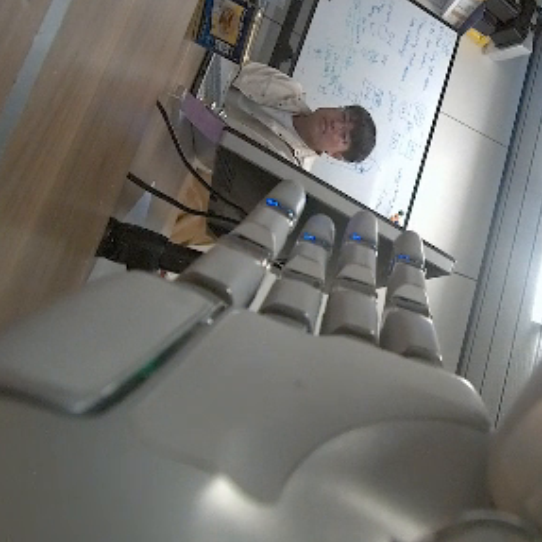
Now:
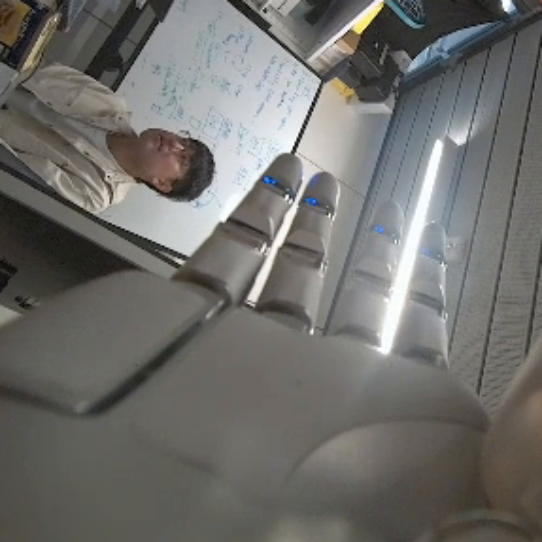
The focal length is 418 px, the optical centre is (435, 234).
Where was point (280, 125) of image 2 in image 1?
[424, 86]
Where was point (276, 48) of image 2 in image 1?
[414, 9]
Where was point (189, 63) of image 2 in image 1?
[343, 41]
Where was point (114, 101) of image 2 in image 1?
[293, 85]
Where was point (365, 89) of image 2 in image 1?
[501, 34]
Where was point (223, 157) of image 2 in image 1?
[380, 124]
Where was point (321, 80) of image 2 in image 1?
[458, 33]
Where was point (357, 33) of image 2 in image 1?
out of view
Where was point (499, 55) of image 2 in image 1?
out of view
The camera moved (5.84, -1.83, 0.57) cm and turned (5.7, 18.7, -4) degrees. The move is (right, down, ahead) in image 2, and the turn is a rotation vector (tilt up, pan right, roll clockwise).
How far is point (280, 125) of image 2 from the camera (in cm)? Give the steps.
Same point in image 1: (424, 86)
Lens distortion: small, but non-square pixels can throw off triangulation
Depth by eye ≈ 219.4 cm
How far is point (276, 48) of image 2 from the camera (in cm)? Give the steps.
Same point in image 1: (414, 9)
Lens distortion: small, but non-square pixels can throw off triangulation
Depth by eye ≈ 222.9 cm
